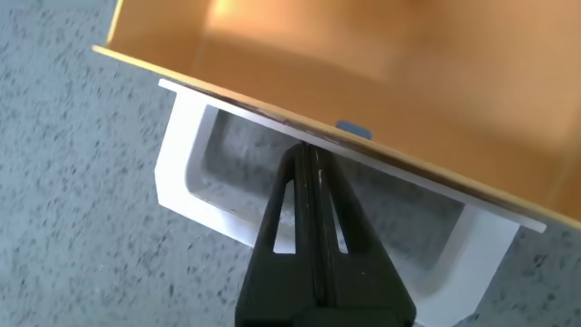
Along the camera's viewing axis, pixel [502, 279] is 15.5 cm out.
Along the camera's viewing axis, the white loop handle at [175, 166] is 14.5 cm out.
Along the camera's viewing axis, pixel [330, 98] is 14.1 cm out.
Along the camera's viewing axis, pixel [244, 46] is 15.0 cm out.
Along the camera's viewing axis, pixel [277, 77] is 14.5 cm out.
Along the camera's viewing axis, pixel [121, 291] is 19.7 cm out.
